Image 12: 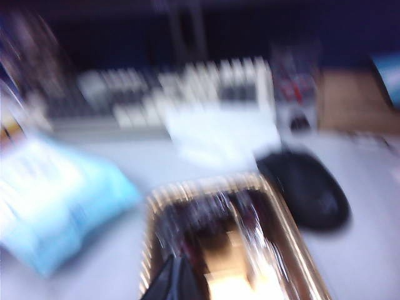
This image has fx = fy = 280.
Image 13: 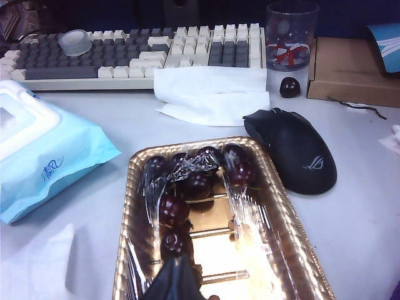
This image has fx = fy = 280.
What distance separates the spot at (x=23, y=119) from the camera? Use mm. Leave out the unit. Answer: 300
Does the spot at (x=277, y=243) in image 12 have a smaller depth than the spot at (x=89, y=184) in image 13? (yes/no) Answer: Yes.
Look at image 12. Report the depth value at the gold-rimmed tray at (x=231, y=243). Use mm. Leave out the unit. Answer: 268
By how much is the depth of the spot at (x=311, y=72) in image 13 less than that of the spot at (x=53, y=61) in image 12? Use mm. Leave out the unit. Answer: 167
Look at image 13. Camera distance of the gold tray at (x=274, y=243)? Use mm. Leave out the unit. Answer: 220
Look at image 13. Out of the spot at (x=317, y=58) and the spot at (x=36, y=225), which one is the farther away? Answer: spot at (x=317, y=58)
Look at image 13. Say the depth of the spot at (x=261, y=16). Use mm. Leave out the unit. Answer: 516
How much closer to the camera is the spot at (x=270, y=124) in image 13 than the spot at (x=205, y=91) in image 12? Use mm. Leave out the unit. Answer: 186
